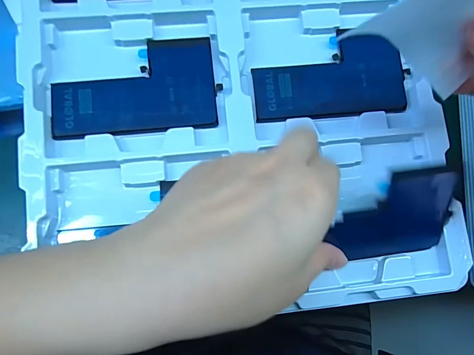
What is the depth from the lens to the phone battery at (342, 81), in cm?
23.3
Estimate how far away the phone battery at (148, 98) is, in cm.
22.3
